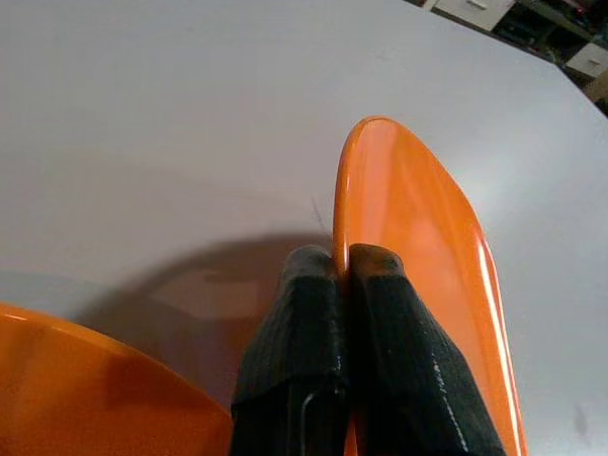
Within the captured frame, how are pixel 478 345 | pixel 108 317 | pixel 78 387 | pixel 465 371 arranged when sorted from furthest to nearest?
pixel 478 345, pixel 108 317, pixel 78 387, pixel 465 371

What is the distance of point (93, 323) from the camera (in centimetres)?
15.3

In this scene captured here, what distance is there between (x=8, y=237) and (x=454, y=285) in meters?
0.209

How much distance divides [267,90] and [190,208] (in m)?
0.129

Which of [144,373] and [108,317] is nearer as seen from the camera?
[144,373]

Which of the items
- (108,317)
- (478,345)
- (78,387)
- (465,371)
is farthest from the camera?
(478,345)

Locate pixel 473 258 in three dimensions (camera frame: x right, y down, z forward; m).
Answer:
(0.098, 0.018, 0.236)

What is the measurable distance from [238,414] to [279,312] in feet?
0.055

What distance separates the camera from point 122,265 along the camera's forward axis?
172mm

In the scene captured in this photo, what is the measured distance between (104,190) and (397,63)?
353 millimetres

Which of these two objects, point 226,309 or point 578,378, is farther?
point 578,378

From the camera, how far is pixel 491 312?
0.779 feet

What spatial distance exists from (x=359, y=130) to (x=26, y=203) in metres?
0.137

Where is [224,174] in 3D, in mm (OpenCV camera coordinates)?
(-44, -30, 228)

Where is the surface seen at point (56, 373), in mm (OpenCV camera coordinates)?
(-66, 39, 109)

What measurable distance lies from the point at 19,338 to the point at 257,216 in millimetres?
130

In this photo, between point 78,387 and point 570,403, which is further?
point 570,403

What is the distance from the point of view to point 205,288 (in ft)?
0.607

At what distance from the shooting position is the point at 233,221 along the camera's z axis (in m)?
0.212

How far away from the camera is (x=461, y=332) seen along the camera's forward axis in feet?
0.708

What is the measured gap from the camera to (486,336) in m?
0.228

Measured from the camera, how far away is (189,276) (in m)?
0.184

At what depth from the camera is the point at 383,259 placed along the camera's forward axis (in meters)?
0.087
